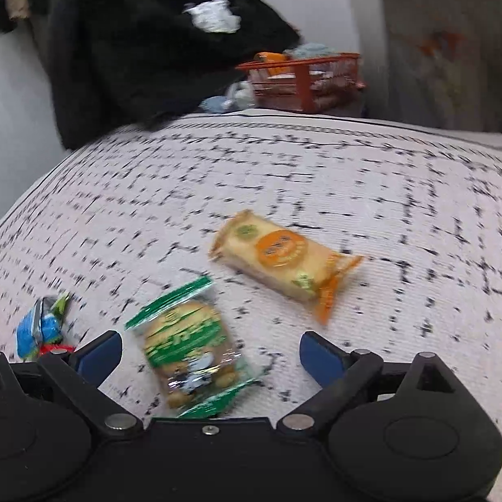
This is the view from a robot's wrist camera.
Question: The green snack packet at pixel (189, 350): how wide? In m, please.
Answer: 0.042 m.

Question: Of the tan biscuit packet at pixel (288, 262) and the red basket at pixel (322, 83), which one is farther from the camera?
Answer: The red basket.

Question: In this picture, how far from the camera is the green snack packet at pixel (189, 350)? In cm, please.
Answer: 14.6 cm.

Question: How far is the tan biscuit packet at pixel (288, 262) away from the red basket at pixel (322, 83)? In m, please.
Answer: 0.319 m.

